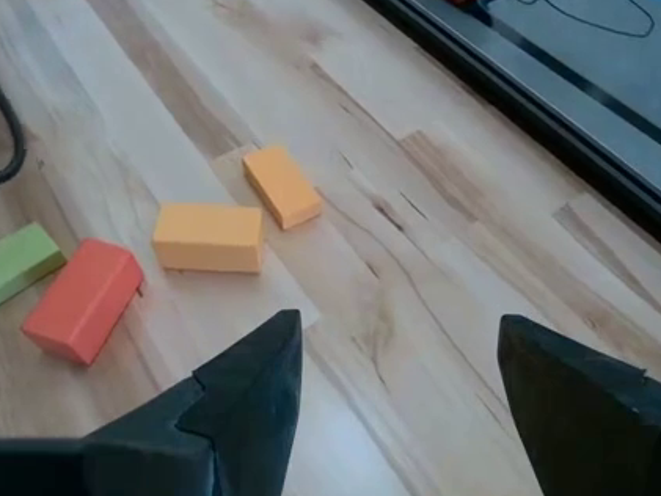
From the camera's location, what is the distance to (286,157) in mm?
357

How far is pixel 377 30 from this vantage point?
0.473m

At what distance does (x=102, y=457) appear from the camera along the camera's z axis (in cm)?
3.8

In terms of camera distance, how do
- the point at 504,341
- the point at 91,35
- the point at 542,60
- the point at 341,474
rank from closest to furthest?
the point at 504,341
the point at 341,474
the point at 91,35
the point at 542,60

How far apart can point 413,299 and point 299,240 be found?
83 mm

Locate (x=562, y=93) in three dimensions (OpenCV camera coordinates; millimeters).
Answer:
(882, -587, 1879)

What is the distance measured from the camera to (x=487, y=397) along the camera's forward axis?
0.279m

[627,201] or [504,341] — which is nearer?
[504,341]

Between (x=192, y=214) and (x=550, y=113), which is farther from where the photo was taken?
(x=550, y=113)

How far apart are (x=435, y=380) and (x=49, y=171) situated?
294mm

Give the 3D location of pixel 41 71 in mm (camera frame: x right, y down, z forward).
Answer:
(-233, -143, 421)

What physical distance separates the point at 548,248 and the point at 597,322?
5.8cm

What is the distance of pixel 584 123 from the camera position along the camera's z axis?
1.783 metres

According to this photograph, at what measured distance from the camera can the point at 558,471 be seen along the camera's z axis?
0.080 metres

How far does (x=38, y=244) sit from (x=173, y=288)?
3.26 inches

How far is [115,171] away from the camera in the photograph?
363 mm

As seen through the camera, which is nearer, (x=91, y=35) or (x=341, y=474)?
(x=341, y=474)

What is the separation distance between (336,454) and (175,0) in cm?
43.5

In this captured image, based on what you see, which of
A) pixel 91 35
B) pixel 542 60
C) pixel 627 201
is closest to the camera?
pixel 627 201

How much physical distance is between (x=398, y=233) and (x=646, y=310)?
0.545ft

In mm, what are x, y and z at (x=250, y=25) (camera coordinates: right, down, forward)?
(-73, -203, 469)

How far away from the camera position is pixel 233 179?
364mm

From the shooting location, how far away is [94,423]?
26.7 centimetres
